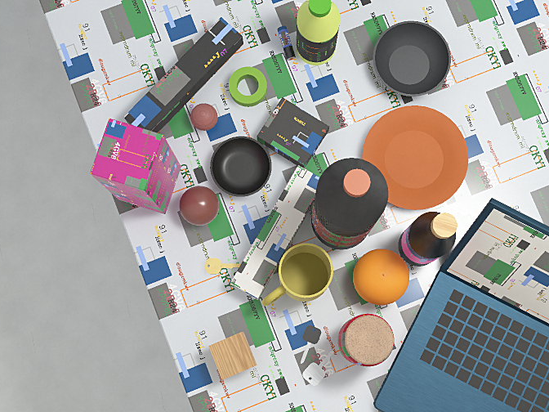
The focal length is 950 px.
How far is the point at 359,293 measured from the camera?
4.324ft

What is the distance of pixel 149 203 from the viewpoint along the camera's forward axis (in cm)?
130.7

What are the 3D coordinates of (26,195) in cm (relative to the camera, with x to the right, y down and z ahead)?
(-56.6, -2.3, 218.1)

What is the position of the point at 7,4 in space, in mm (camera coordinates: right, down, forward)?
(-628, -474, 2250)

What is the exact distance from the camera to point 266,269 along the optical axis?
1328 millimetres

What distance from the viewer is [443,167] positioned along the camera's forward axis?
4.534ft

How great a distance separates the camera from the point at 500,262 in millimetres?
1271

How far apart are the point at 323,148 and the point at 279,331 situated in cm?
27.5

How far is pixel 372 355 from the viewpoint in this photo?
4.003ft

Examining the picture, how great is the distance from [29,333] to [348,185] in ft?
4.18

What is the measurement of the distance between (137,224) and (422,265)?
0.41 meters

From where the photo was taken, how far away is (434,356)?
1.33 metres

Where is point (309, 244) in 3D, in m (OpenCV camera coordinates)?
(0.047, 0.052, 1.273)

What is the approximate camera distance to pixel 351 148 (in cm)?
139.3

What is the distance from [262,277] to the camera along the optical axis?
132.7 centimetres

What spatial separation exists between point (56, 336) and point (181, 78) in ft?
3.16
